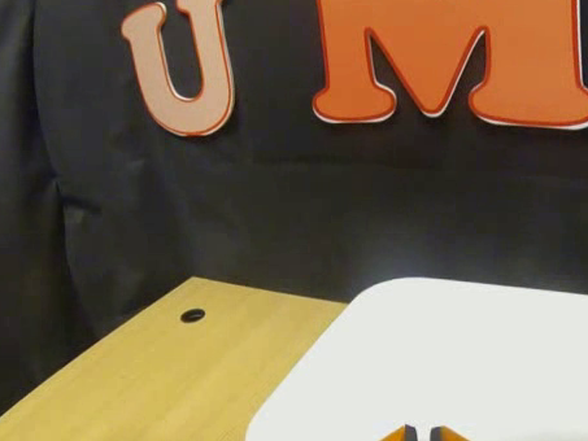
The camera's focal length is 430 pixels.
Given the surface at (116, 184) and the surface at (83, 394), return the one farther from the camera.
My answer is the surface at (116, 184).
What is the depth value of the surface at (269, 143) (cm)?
Looks like 66.3 cm.
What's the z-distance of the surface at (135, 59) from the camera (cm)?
Depth: 74.7 cm.
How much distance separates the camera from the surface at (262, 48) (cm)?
About 58.8 cm.
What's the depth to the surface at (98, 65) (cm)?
79.6 cm.
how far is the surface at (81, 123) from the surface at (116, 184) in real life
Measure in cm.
I get 18.3 cm.
